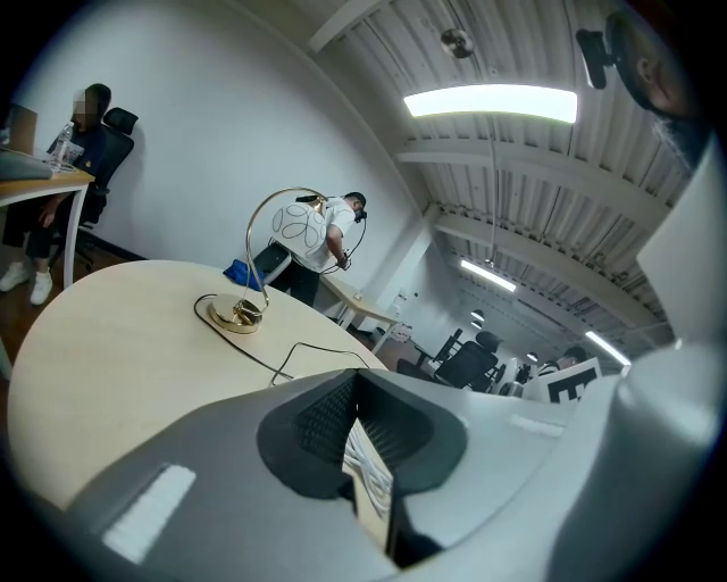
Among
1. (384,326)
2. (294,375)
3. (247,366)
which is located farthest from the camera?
(384,326)

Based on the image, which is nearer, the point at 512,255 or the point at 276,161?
the point at 276,161

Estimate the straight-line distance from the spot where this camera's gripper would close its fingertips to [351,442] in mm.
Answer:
257

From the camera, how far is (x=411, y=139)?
1.60 metres

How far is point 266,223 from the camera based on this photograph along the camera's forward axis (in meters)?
1.40

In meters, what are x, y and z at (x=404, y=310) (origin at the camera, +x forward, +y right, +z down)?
(3.712, 0.981, 0.496)

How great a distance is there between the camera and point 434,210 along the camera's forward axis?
2551 millimetres

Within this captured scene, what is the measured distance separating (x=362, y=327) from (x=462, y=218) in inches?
96.13

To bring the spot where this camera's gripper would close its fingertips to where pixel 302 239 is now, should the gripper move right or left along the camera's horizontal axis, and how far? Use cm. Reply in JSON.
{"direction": "left", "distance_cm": 12.1}

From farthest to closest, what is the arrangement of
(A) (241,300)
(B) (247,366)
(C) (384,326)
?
(C) (384,326)
(A) (241,300)
(B) (247,366)

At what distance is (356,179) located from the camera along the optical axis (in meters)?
1.69

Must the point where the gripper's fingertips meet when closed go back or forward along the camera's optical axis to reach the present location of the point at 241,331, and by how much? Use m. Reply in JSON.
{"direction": "forward", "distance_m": 0.241}

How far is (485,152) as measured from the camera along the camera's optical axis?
108.1cm

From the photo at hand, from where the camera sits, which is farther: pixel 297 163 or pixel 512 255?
pixel 512 255

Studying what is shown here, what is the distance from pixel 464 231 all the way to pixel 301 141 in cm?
250.1

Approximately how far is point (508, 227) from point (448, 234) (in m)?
1.38

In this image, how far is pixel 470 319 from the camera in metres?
3.69

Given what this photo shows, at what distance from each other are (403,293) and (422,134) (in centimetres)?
256.6

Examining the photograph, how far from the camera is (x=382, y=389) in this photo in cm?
8.2

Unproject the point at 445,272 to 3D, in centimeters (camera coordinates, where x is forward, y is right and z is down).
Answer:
(396.2, 209.9, -40.4)

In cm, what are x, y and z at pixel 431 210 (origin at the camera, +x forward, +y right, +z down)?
(253.9, 114.6, -126.8)

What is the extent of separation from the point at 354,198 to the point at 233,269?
1179 mm

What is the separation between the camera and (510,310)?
325.6 cm

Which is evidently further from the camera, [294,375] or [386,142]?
[386,142]

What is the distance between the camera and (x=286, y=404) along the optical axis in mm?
61

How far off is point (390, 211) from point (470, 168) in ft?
3.77

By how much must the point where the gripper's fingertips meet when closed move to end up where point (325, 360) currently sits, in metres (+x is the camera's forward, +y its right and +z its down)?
(0.360, -0.110, 0.157)
